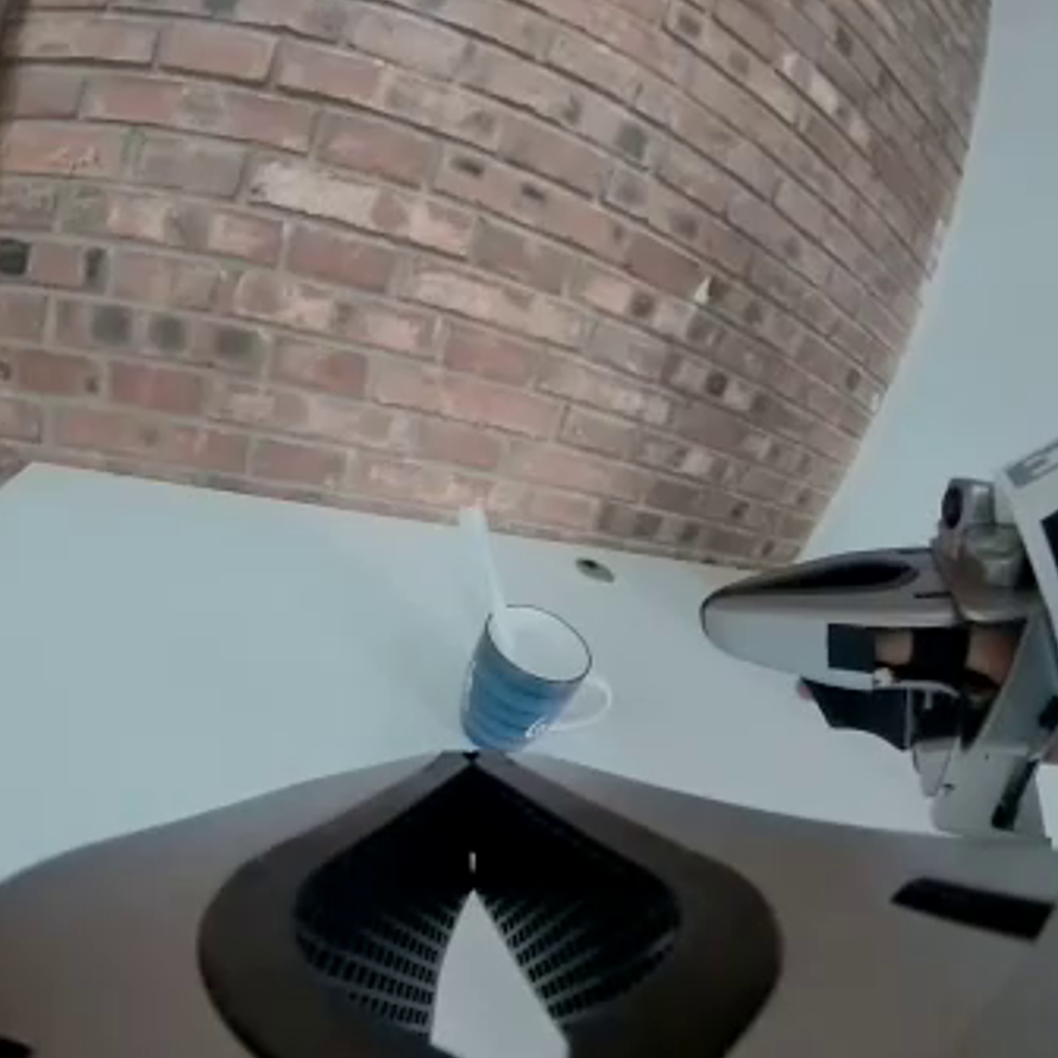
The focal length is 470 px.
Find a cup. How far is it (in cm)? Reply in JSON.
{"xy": [524, 684], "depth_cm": 28.0}
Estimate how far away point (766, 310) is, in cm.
57.4
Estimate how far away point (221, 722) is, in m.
0.28
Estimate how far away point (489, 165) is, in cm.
41.5
